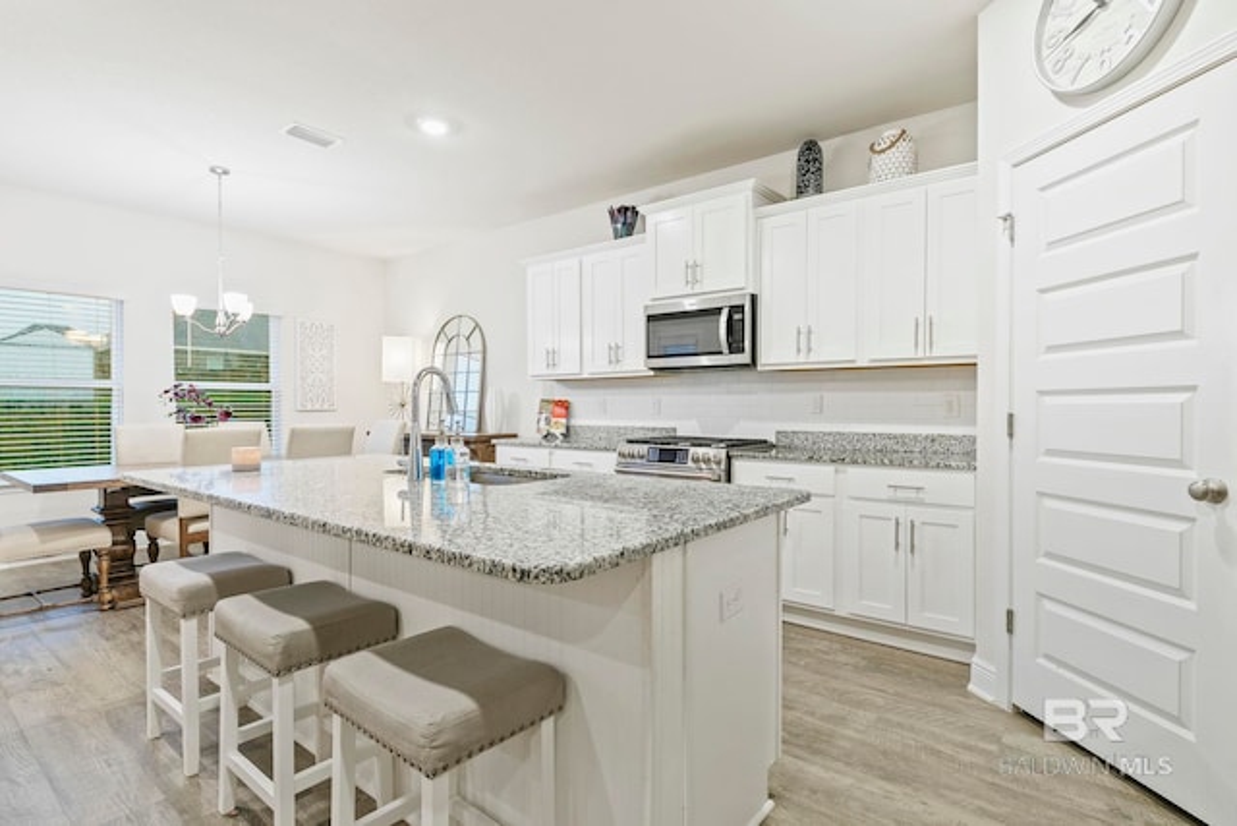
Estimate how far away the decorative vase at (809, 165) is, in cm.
356.6
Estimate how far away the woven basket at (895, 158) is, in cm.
322.1
